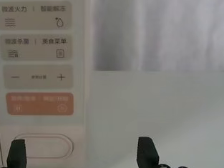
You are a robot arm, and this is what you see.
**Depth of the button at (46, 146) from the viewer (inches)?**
It's roughly 10 inches from the lens.

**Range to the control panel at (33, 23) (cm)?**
Depth: 21 centimetres.

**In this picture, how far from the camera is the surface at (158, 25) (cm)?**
Estimated at 57 centimetres.

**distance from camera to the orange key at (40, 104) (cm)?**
It's roughly 24 centimetres from the lens.

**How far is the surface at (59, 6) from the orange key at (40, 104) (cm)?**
approx 9 centimetres

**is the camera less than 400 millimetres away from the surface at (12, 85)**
Yep

